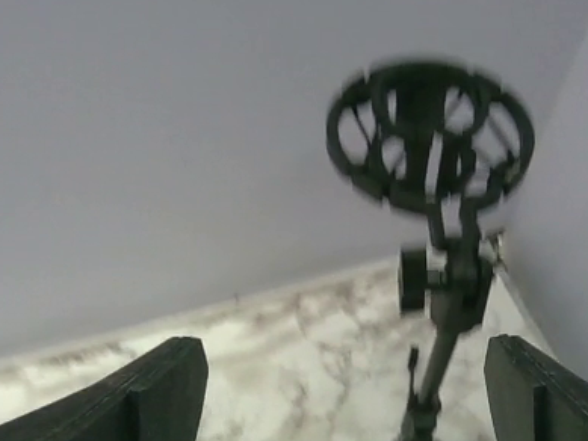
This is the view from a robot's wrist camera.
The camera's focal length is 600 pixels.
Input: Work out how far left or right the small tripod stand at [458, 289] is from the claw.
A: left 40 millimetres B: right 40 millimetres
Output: B
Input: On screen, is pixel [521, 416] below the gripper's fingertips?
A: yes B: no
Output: A
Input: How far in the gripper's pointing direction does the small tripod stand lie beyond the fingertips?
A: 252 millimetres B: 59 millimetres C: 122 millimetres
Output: B
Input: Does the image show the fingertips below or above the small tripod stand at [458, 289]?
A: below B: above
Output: A
